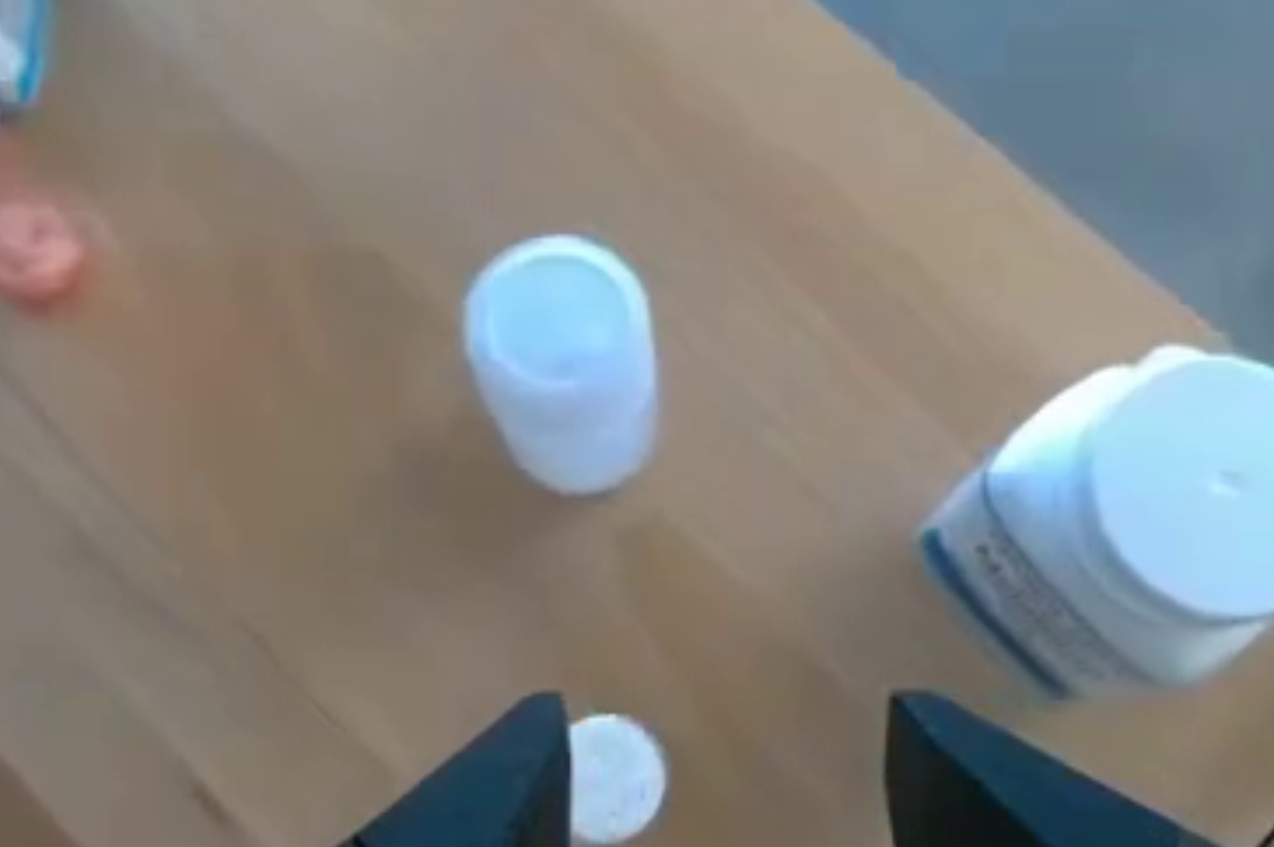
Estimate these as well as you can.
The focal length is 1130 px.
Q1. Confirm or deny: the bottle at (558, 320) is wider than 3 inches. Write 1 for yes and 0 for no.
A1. 0

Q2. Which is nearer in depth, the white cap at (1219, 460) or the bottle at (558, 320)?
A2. The white cap

